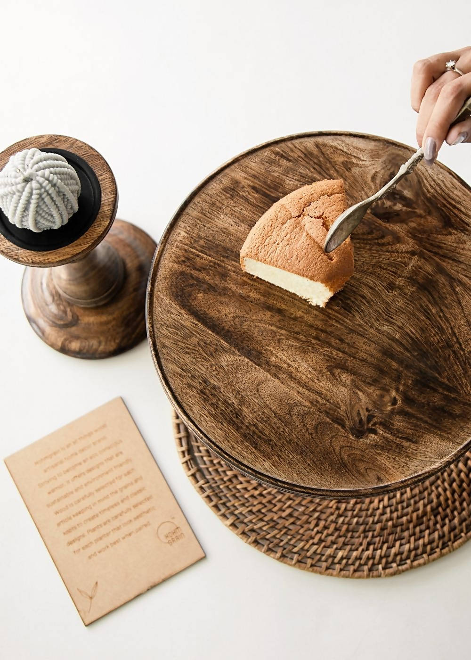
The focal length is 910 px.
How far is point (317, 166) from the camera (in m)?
0.66
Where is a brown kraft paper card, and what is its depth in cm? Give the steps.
Location: (103, 509)
Edges: (66, 425), (141, 592)
Apparent span = sqrt((141 - 66)^2 + (592 - 425)^2) = 183 px
Physical span: about 14.3 cm
Distance = focal length * physical span / apparent span = 910 * 14.3 / 183 = 71.1 cm
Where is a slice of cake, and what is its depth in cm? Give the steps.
Location: (301, 243)
Edges: (288, 290), (319, 181)
Apparent span = sqrt((319 - 288)^2 + (290 - 181)^2) = 113 px
Physical span: about 7.8 cm
Distance = focal length * physical span / apparent span = 910 * 7.8 / 113 = 62.8 cm
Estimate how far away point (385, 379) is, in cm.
61.8
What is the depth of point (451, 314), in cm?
63.1
